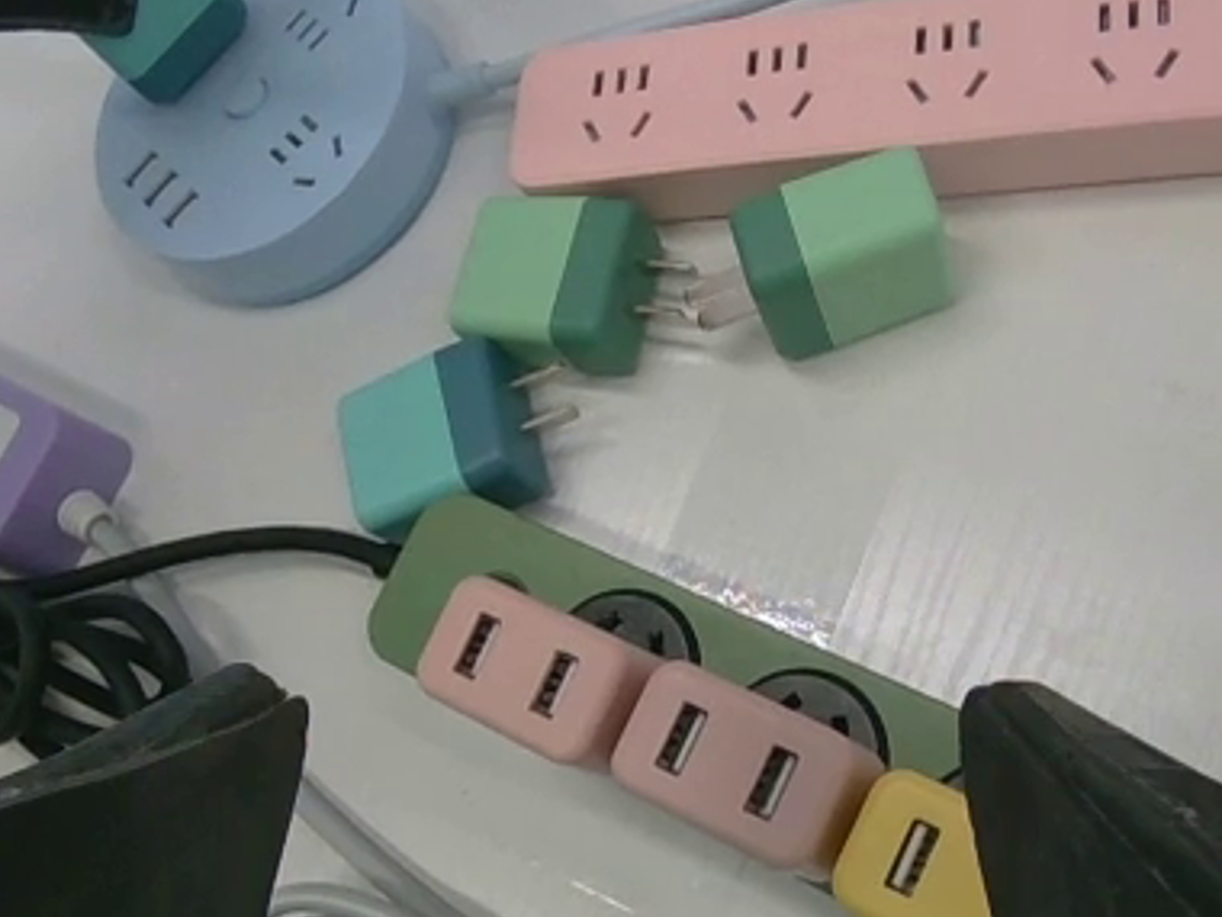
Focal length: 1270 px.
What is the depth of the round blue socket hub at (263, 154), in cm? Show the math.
Actual size ≈ 9.8 cm
Endpoints: (167, 258), (401, 5)
Size in the image = √((401 − 167)² + (258 − 5)²) = 345 px
Distance = focal length × actual size / size in the image = 1270 × 9.8 / 345 = 36.1 cm
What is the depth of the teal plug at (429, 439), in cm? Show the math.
Actual size ≈ 4.9 cm
Endpoints: (345, 462), (531, 413)
Size in the image = √((531 − 345)² + (462 − 413)²) = 192 px
Distance = focal length × actual size / size in the image = 1270 × 4.9 / 192 = 32.4 cm
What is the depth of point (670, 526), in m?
0.317
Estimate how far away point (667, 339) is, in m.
0.333
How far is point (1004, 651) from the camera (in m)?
0.282
